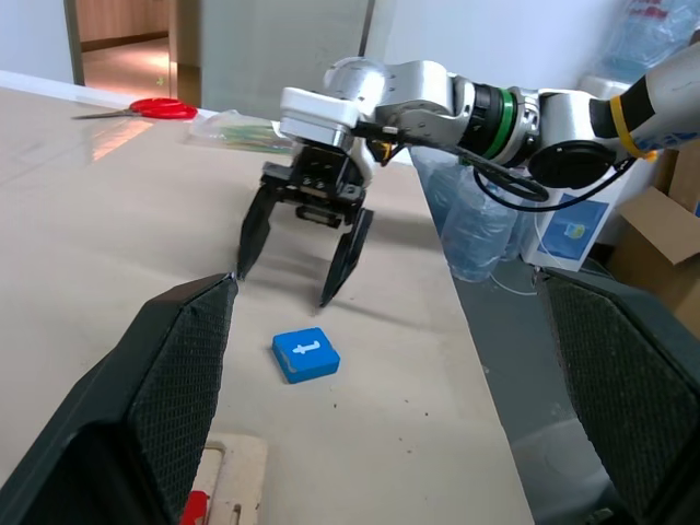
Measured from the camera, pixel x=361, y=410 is 230 millimetres away.
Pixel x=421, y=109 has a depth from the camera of 309 millimetres.
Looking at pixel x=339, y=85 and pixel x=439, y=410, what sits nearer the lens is pixel x=439, y=410.
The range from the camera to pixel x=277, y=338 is 251 millimetres.
